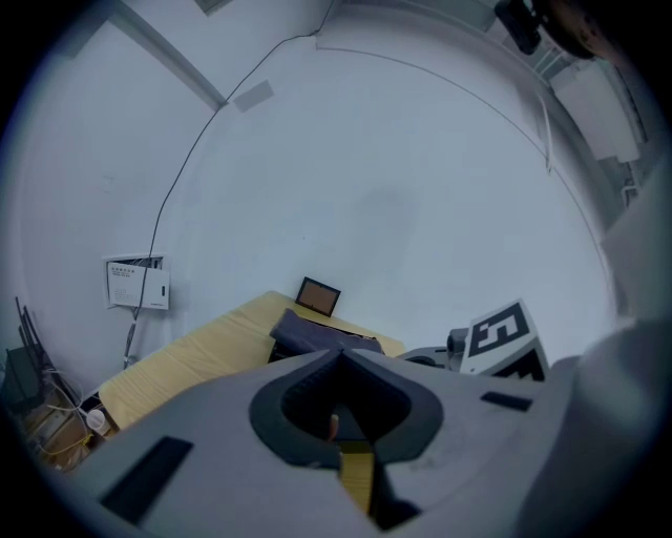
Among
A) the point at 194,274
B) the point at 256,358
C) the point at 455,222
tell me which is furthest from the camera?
the point at 194,274

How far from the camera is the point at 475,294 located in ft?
1.83

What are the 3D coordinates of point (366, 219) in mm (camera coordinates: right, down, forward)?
(107, -184, 563)

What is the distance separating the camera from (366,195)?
0.55 m

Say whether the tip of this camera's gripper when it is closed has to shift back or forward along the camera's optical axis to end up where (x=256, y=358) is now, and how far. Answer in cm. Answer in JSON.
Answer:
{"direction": "forward", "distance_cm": 16.8}

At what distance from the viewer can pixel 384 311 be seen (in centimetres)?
60.0

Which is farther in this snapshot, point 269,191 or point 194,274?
point 194,274

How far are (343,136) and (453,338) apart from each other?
0.73 meters

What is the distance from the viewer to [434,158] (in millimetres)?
508

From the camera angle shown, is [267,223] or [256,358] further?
[267,223]

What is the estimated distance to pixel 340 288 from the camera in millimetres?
603

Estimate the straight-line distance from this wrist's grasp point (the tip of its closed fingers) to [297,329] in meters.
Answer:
0.22

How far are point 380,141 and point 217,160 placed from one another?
74.2cm

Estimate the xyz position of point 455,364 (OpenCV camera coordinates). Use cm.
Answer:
(11.2, 9.1, 11.8)

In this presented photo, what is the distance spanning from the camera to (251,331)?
347mm

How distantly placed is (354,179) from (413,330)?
64.8 centimetres

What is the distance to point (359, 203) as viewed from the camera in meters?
0.56

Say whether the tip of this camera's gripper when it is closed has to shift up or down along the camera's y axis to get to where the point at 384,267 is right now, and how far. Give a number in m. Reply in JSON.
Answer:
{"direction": "up", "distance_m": 0.059}

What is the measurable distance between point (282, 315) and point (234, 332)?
0.13m

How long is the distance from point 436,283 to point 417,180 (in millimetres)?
411

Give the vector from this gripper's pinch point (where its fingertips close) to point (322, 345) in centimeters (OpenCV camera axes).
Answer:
(-3.7, 9.4, 17.7)

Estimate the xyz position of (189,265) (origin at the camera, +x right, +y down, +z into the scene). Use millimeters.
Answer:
(-749, -19, 629)

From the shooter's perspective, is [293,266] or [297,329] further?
[293,266]

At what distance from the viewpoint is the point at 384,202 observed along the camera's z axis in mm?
550

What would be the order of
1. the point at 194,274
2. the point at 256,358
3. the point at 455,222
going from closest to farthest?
1. the point at 256,358
2. the point at 455,222
3. the point at 194,274

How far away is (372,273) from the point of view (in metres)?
0.59

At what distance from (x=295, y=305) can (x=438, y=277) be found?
56.9 cm
